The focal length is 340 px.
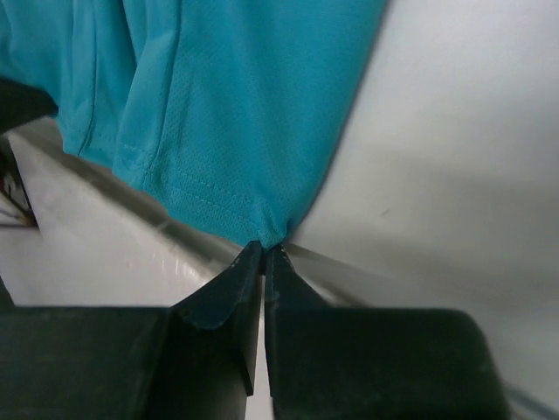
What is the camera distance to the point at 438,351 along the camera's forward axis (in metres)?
0.03

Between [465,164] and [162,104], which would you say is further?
[162,104]

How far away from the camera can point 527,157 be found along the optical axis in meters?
0.08

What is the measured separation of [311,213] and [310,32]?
62mm

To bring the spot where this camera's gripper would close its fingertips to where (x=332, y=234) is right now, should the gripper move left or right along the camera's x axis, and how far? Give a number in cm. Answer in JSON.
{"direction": "right", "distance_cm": 2.6}

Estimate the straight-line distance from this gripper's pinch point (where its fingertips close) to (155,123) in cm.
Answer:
7.8

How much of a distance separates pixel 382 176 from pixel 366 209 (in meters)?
0.01

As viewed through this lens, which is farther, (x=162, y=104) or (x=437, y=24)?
(x=162, y=104)

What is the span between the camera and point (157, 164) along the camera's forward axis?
163mm

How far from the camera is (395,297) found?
0.12m

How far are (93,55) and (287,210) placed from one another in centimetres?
14.3

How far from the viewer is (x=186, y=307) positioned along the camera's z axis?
8.0cm

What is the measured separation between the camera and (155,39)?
0.471 feet

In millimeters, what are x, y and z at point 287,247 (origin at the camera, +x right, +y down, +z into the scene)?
(3, 14, 150)

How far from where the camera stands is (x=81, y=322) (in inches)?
1.34

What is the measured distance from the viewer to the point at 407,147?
0.10m

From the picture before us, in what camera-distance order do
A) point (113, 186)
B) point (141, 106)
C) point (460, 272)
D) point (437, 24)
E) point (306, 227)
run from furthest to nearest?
point (113, 186) > point (141, 106) > point (306, 227) > point (460, 272) > point (437, 24)

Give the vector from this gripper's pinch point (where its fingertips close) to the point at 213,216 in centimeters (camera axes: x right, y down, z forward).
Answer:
(-2.4, -1.6, 0.9)

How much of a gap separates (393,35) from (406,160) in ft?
0.11

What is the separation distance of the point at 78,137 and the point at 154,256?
0.09 meters

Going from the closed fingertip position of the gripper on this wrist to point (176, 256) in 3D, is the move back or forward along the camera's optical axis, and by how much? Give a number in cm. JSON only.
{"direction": "forward", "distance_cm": 6.8}

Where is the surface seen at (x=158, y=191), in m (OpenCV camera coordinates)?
(-0.060, -0.012, 0.169)

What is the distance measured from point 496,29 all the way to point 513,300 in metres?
0.07

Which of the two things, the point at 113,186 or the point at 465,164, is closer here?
the point at 465,164

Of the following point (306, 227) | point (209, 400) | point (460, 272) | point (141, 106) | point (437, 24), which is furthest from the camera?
point (141, 106)

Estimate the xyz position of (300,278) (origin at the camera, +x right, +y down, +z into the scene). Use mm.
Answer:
(6, 19, 102)

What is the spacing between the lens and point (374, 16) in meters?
0.09
